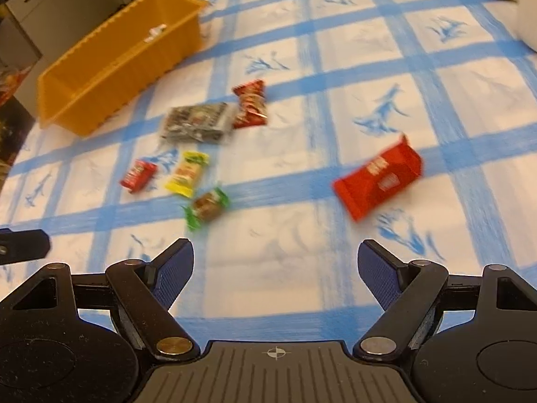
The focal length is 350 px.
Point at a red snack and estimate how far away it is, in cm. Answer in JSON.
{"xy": [399, 164], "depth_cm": 22.8}
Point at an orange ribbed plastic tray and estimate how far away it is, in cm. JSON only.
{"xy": [107, 80], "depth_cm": 39.5}
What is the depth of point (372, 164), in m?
0.243
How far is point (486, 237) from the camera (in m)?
0.206
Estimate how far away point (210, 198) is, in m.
0.284
